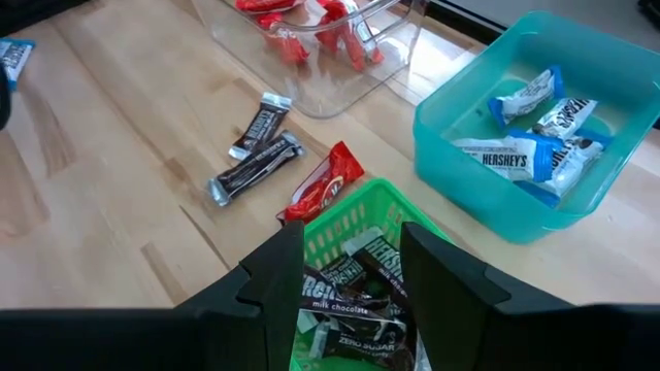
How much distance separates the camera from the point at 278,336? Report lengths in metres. Approx. 0.07 metres.
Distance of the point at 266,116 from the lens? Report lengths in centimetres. Approx. 33 centimetres.
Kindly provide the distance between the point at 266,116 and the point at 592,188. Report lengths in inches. Approx. 11 inches.
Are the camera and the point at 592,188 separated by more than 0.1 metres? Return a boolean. True
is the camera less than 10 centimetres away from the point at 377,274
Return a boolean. False
